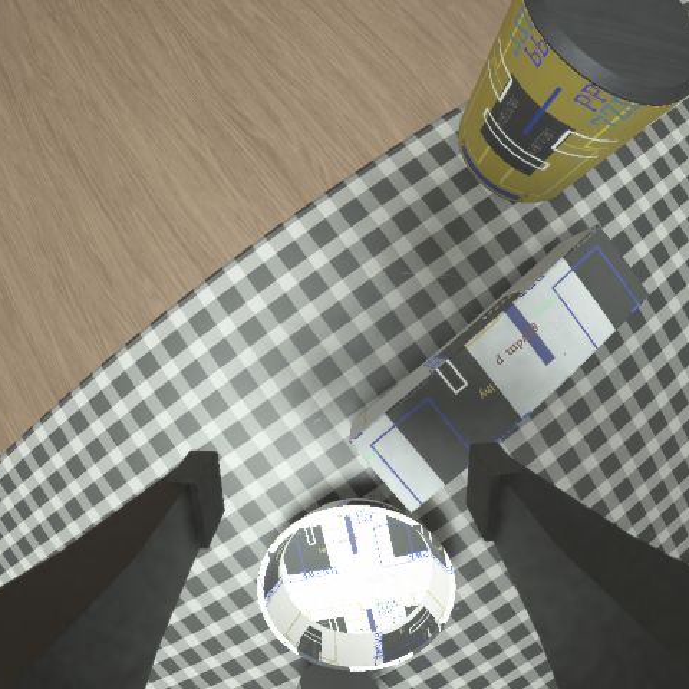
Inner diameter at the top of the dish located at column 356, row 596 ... 8.6 cm
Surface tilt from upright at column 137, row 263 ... 90°
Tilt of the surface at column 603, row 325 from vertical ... 90°
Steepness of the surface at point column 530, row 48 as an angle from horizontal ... 90°
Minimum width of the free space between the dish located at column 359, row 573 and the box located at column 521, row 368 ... 0.6 cm
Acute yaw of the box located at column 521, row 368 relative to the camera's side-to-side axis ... 40°
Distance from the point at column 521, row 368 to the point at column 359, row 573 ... 12.9 cm
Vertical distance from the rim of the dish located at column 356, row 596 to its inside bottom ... 2.4 cm
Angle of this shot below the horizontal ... 88°
